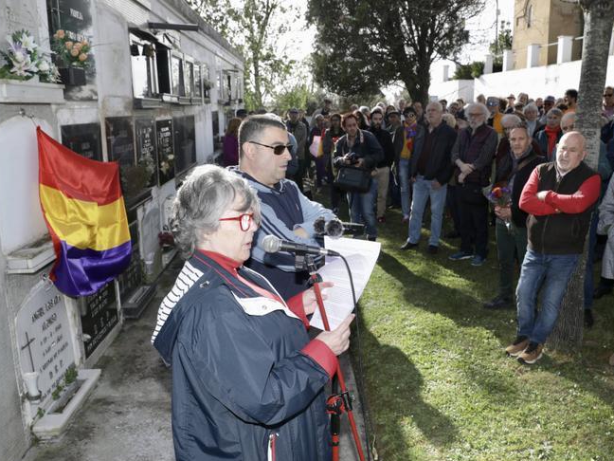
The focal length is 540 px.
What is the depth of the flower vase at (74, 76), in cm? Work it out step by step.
Edge pixels: (60, 76), (86, 76)
Real size: about 21.0 cm
Size in the image = 86 - 60 = 26 px
Distance from the camera = focal length * real size / size in the image = 540 * 21.0 / 26 = 436.2 cm
